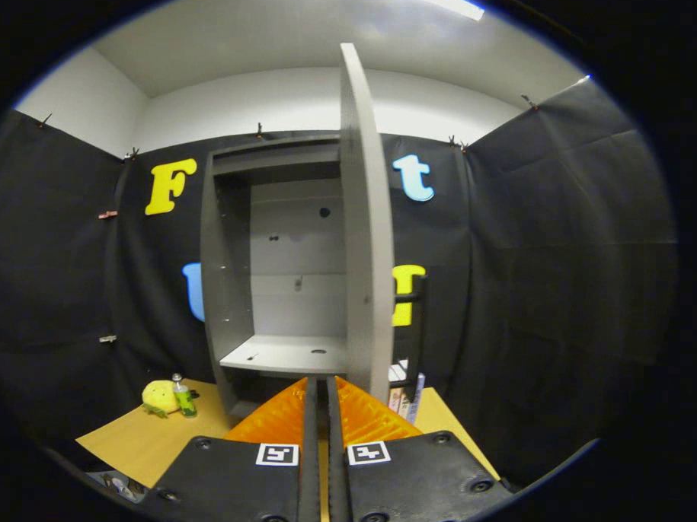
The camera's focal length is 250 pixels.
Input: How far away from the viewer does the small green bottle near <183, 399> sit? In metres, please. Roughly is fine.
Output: approximately 0.36 m
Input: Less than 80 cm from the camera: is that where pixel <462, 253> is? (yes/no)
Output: yes
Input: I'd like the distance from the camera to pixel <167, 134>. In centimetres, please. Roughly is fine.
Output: approximately 56 cm
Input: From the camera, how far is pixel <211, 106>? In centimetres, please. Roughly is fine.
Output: approximately 58 cm
